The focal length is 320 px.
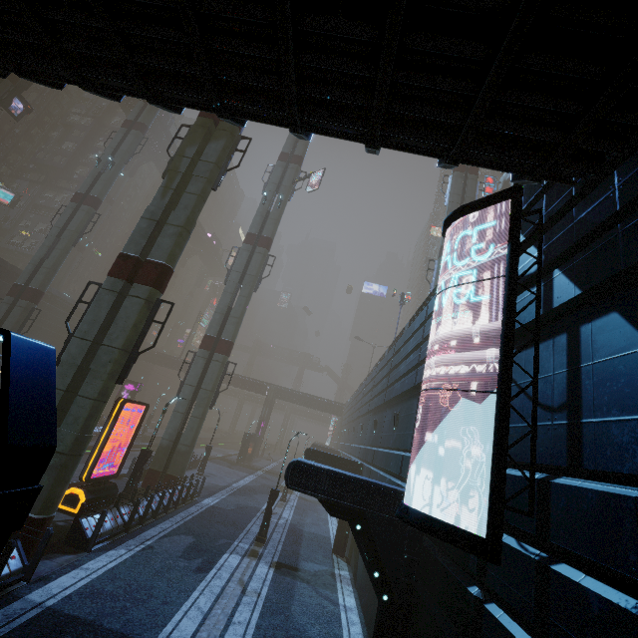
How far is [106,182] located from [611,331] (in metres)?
34.6

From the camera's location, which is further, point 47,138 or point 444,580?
point 47,138

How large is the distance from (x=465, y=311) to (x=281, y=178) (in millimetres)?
23601

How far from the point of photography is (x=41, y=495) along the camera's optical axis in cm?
974

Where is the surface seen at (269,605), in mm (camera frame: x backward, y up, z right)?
(-10867, -9763, -1681)

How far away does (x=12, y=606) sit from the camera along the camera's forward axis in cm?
766

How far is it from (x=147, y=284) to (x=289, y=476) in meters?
8.90

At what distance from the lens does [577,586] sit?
133 inches

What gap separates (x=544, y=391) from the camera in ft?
16.4

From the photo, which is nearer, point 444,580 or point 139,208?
point 444,580

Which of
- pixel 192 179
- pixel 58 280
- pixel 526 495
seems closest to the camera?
pixel 526 495

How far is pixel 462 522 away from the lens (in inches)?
239

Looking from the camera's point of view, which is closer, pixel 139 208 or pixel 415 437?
pixel 415 437

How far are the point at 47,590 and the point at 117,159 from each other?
31.4 meters

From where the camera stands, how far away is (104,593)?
9055mm

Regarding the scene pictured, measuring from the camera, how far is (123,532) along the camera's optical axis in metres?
13.0

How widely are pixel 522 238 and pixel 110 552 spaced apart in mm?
15940

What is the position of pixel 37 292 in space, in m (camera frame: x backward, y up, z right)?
(-24.05, 1.99, -21.23)

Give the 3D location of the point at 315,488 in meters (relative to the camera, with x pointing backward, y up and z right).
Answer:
(-8.03, -4.28, -0.09)

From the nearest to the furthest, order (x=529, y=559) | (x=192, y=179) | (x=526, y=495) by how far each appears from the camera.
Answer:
(x=529, y=559) < (x=526, y=495) < (x=192, y=179)

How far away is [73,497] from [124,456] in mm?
2775

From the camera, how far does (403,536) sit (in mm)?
7656

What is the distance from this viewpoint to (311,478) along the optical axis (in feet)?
26.6
